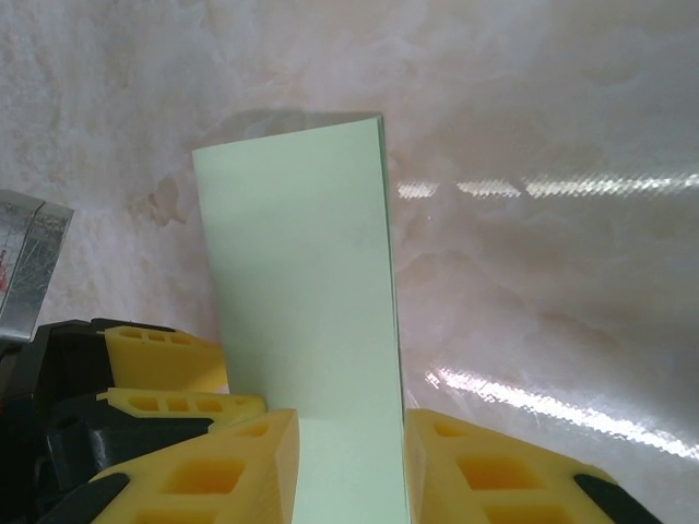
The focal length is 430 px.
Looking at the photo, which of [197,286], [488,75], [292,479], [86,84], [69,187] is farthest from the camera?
[69,187]

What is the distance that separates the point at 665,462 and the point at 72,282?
451 millimetres

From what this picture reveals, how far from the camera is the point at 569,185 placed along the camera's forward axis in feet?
0.327

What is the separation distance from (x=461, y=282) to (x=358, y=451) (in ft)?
0.266

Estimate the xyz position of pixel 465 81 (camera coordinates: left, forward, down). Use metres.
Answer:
(-0.030, 0.112, -0.049)

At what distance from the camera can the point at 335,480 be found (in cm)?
17.7

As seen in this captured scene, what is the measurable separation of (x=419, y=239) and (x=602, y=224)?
1.94 inches

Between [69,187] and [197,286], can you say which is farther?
[69,187]

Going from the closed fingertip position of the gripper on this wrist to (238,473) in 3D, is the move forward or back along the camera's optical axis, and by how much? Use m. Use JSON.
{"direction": "back", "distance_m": 0.025}

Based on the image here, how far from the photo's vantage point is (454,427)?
7.9 centimetres

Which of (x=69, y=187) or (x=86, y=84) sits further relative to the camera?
(x=69, y=187)

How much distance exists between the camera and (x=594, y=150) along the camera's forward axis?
9.5 centimetres

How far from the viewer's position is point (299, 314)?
16.7 cm

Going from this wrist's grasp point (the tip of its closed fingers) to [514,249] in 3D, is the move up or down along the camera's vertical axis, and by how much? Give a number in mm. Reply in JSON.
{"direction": "up", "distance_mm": 40}

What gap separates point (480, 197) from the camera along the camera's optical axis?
0.377ft

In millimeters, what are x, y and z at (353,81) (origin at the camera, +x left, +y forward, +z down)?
(-1, 137, -59)

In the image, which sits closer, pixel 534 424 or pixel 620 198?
pixel 620 198

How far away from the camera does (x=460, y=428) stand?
7.9cm

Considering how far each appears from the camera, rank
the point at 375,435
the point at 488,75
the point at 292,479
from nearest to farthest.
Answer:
1. the point at 292,479
2. the point at 488,75
3. the point at 375,435

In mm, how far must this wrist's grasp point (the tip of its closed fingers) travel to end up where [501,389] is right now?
50

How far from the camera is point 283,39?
0.509ft

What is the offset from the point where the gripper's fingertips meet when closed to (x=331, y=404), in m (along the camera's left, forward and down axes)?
(0.008, 0.072, 0.018)

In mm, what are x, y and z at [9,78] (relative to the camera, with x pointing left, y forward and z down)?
(336, 419, -186)

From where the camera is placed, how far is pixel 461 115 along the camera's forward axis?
0.376 ft

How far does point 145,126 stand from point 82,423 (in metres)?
0.172

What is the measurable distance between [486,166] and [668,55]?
4.2 centimetres
